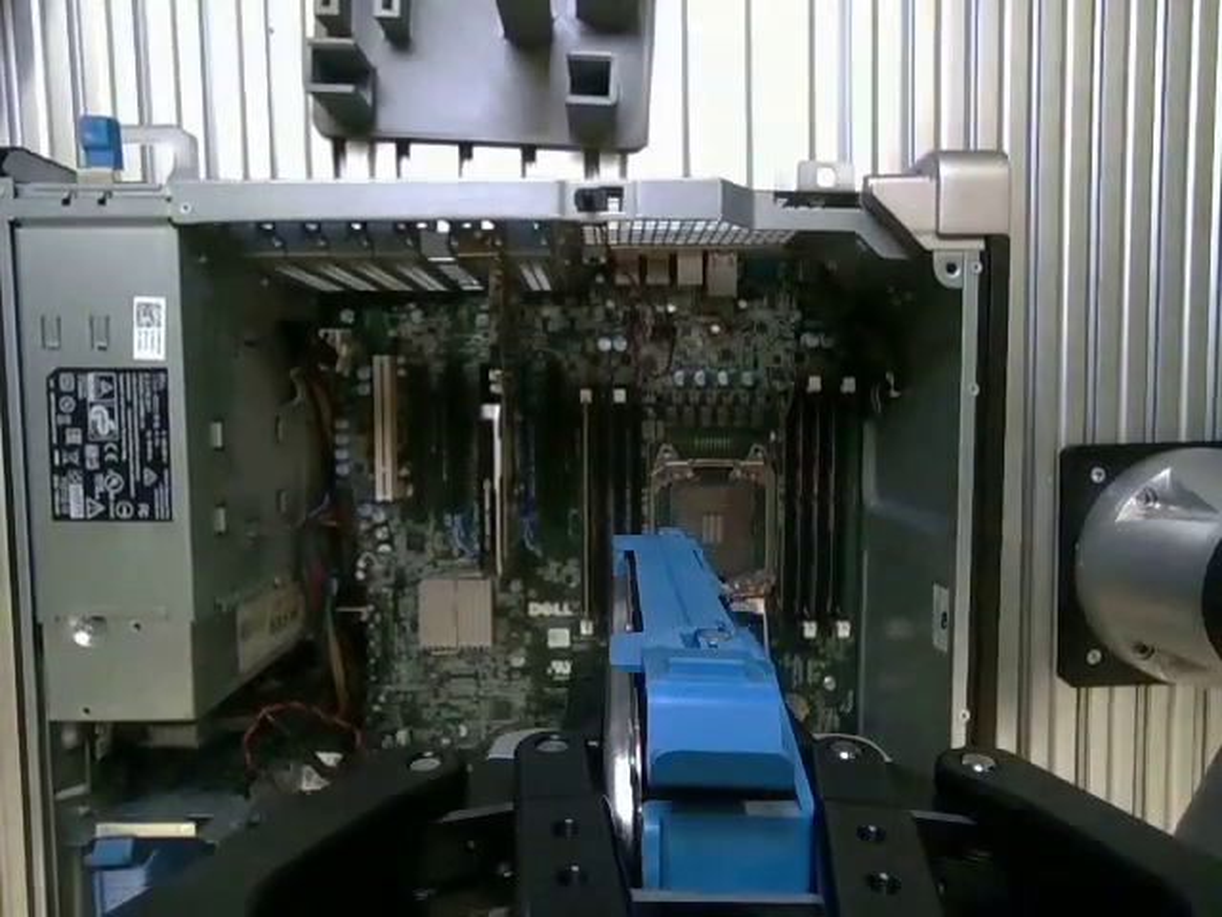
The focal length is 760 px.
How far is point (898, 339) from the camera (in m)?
0.405
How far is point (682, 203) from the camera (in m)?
0.304
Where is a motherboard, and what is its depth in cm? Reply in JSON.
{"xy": [669, 444], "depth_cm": 46.2}
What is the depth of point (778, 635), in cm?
47.3
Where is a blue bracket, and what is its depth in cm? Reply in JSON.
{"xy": [718, 734], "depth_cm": 10.6}
